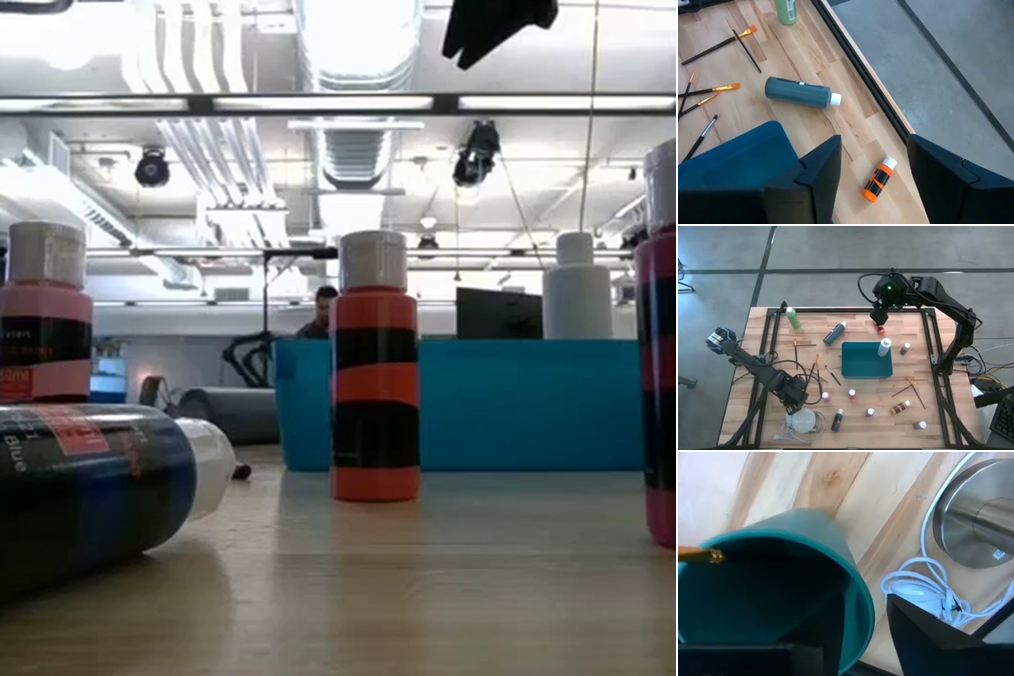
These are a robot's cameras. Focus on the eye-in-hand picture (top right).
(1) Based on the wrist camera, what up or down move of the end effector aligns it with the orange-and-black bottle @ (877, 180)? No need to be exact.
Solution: 23 cm down
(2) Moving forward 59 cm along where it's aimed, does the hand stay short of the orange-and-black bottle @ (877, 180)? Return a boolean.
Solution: false
